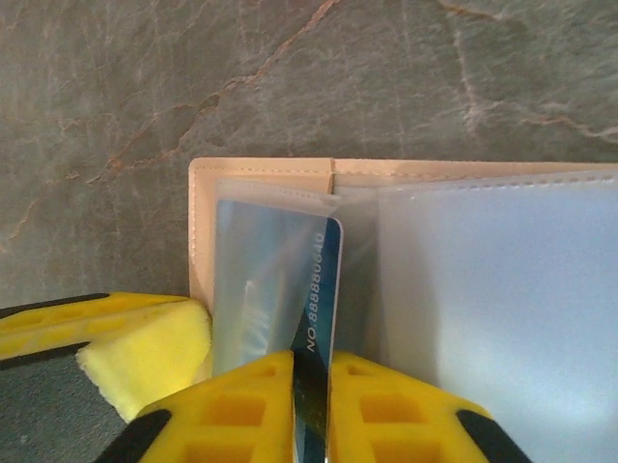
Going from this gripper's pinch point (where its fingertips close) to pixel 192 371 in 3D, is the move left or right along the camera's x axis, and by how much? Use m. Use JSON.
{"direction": "left", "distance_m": 0.037}

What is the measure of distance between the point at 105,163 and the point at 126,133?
0.070 ft

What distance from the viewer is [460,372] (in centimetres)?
8.1

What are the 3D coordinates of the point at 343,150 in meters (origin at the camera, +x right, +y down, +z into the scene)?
(0.008, -0.021, 0.101)

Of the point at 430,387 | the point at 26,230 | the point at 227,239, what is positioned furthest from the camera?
the point at 26,230

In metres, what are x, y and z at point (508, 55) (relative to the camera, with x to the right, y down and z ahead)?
(0.041, -0.036, 0.078)

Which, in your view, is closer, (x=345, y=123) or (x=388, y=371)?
(x=388, y=371)

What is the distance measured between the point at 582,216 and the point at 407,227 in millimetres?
34

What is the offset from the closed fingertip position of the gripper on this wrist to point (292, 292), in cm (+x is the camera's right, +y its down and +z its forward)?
(-0.6, -1.8, 0.5)

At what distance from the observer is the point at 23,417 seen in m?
0.087

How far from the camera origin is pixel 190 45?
13.6cm

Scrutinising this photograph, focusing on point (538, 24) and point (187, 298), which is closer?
point (538, 24)

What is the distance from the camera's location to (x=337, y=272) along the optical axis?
8.5 centimetres

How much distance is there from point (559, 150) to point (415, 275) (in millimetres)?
38

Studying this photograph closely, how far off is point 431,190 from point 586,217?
30 millimetres

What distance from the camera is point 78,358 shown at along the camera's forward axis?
9.0 centimetres

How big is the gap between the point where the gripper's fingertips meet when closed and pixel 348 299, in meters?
0.019

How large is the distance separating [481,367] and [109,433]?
0.298ft

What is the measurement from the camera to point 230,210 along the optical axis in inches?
4.69

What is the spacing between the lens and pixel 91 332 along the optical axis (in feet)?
0.339

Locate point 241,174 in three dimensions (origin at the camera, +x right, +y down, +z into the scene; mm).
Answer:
(-23, -17, 121)

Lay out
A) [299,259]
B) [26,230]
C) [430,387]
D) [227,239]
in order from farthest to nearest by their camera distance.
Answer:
[26,230] > [227,239] > [299,259] > [430,387]

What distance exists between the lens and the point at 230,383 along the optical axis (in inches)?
2.90

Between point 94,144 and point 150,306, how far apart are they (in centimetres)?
10.1

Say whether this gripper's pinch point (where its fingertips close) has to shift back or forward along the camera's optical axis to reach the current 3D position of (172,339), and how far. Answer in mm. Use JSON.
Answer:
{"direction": "forward", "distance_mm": 18}

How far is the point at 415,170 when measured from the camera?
8.8cm

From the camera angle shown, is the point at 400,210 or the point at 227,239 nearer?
the point at 400,210
